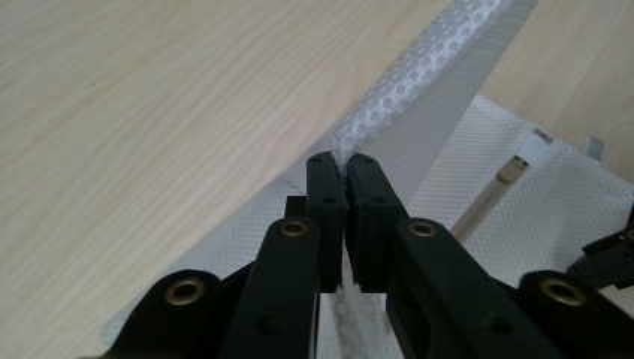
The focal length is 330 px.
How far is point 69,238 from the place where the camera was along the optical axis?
0.714 ft

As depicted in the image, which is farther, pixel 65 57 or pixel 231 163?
pixel 65 57

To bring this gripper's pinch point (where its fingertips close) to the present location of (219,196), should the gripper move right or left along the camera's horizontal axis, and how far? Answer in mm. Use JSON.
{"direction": "left", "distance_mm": 79}

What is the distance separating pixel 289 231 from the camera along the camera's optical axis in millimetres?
74

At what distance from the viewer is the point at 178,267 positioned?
0.689 ft

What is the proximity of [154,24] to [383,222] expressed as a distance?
0.322m

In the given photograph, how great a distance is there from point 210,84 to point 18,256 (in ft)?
0.588

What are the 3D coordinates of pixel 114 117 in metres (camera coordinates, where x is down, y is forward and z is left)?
(-0.050, 0.259, 0.163)

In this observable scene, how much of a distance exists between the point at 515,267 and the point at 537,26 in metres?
0.238

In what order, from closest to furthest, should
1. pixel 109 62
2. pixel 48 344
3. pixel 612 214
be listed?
pixel 48 344
pixel 612 214
pixel 109 62

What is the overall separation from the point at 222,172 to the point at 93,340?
12.8cm

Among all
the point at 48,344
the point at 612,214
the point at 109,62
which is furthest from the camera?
the point at 109,62

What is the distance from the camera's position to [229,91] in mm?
269

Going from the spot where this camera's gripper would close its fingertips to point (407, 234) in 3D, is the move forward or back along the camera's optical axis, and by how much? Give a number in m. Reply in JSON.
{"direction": "back", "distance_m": 0.042}

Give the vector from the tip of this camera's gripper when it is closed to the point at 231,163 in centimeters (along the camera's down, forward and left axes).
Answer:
(-1.9, 12.8, 7.4)

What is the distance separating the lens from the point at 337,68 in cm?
28.0

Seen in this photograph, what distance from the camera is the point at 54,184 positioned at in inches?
9.22

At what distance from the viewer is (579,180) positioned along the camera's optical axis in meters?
0.237

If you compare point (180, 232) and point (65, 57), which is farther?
point (65, 57)

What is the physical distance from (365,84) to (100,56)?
23.6cm

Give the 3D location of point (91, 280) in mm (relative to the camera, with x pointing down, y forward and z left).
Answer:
(65, 207, 145)

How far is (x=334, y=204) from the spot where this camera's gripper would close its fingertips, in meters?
0.032

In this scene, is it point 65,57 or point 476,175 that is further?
point 65,57

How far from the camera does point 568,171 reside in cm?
24.1

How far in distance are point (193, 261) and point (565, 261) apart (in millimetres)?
245

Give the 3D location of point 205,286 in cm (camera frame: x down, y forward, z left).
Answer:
(2.0, 6.1, 2.1)

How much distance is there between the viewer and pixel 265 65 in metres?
0.282
